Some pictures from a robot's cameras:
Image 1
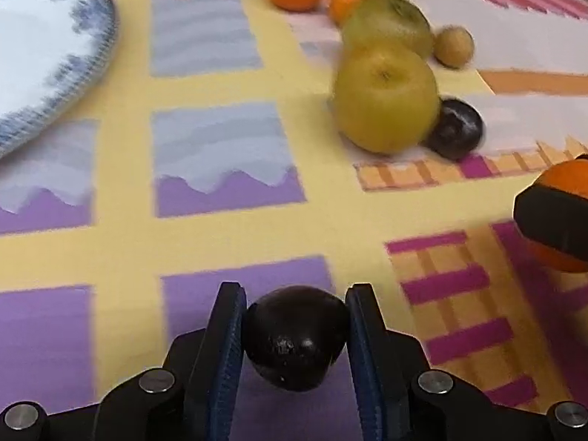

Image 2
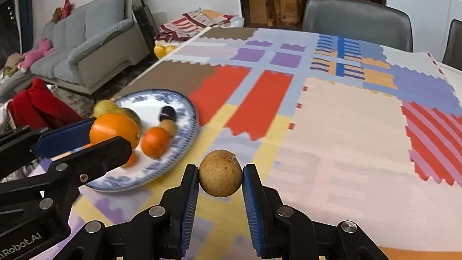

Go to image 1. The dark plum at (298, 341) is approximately 3 cm in width.
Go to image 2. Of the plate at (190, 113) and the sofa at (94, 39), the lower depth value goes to the plate.
